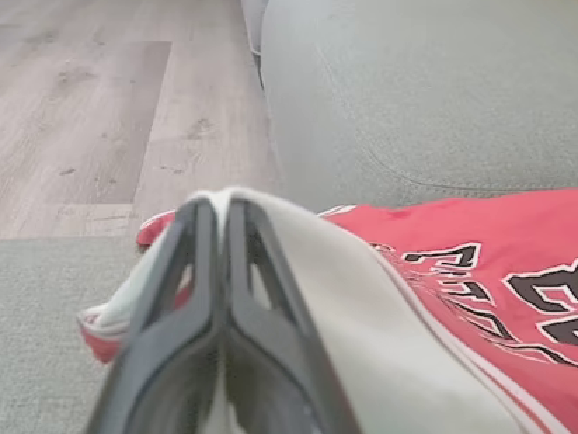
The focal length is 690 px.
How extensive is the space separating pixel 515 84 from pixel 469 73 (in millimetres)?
54

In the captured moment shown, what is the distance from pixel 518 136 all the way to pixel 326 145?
0.202 metres

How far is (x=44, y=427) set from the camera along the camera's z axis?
26.7 cm

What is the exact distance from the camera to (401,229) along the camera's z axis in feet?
1.373

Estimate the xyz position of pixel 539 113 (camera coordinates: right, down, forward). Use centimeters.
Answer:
(23.1, -9.8, 65.6)

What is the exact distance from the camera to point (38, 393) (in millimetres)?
284

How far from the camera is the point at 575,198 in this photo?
43.1 cm

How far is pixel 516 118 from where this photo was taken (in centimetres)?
64.7

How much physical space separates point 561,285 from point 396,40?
1.960 feet

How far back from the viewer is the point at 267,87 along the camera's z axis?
4.394ft

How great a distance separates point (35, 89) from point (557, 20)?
1.345 meters

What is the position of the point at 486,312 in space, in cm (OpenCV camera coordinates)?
(8.9, 4.3, 32.6)

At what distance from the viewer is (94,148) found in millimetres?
1445

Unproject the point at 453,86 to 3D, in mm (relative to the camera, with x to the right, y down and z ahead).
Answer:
(167, -135, 716)

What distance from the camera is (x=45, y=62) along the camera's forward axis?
2.030m

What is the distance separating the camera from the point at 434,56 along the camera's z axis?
2.644ft
